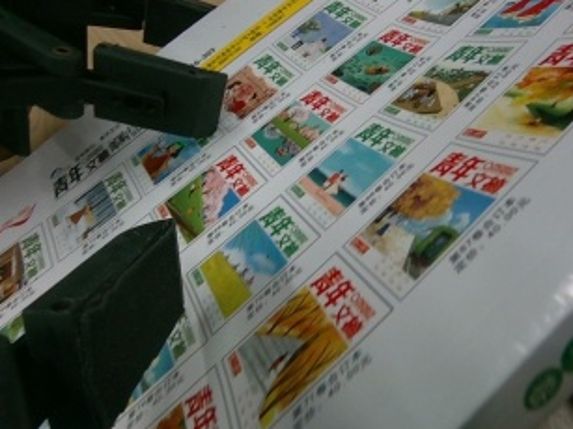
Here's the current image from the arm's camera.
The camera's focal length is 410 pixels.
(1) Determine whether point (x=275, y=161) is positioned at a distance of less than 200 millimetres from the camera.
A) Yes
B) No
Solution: A) Yes
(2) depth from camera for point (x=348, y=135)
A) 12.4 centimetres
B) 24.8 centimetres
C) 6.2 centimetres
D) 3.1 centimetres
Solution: A) 12.4 centimetres
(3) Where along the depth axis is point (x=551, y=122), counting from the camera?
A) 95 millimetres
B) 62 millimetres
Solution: A) 95 millimetres
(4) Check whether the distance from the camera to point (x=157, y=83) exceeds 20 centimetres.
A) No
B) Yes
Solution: A) No
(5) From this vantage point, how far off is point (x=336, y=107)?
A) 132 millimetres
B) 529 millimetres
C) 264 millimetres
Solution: A) 132 millimetres
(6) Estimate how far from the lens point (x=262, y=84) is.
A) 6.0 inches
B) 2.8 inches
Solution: A) 6.0 inches
